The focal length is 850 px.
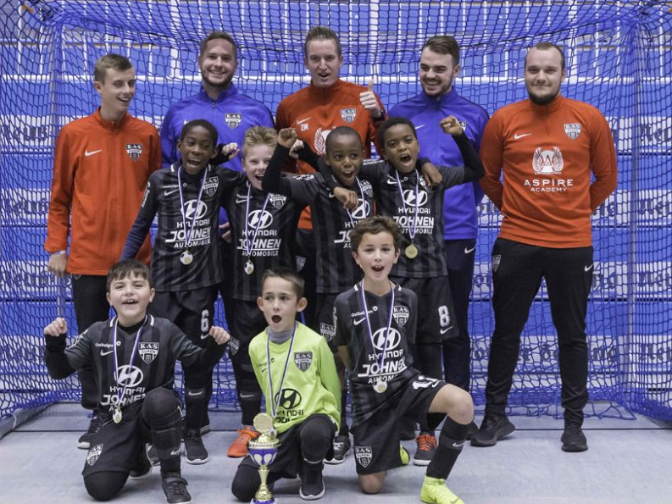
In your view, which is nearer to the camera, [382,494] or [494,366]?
[382,494]

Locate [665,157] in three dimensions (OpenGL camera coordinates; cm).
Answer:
(173, 49, -447)

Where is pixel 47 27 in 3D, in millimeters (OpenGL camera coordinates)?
(-1592, 1241, -4655)

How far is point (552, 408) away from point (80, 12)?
3.47m

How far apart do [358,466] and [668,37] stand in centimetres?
277

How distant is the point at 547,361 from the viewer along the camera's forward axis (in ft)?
18.2

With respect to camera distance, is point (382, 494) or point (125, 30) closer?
point (382, 494)

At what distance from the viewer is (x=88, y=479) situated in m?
3.17

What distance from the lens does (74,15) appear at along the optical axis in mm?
4653

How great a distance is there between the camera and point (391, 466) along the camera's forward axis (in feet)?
10.8

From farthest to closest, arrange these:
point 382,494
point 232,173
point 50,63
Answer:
point 50,63
point 232,173
point 382,494

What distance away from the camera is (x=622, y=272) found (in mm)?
5320

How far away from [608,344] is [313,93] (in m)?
2.63

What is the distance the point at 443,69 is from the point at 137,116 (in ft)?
7.41

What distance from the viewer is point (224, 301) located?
159 inches

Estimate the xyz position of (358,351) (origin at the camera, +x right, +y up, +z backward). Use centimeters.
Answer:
(9, -40, -338)

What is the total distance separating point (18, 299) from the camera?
4.45 metres

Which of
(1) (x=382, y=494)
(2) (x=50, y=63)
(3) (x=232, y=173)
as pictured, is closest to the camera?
(1) (x=382, y=494)

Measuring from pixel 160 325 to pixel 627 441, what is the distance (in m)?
2.28

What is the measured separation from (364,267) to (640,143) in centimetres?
219

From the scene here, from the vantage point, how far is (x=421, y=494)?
322 centimetres

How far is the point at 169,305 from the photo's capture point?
12.5 feet

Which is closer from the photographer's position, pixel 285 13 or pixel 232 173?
pixel 232 173
